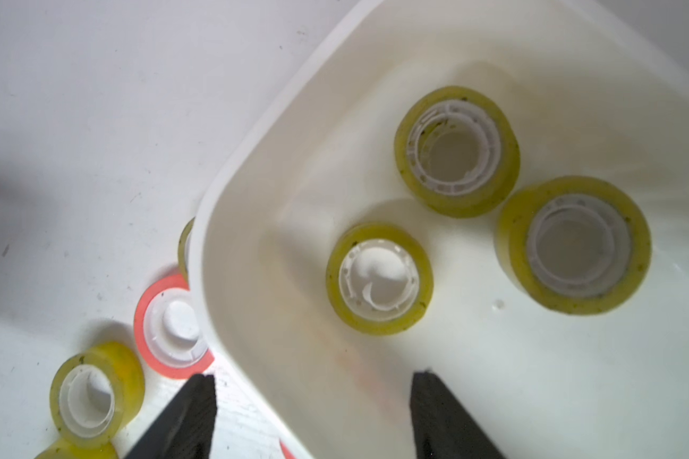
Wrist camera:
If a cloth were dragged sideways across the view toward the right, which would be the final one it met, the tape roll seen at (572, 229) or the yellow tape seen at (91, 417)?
the tape roll

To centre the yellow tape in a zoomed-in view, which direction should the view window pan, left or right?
left

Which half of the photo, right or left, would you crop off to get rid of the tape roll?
right

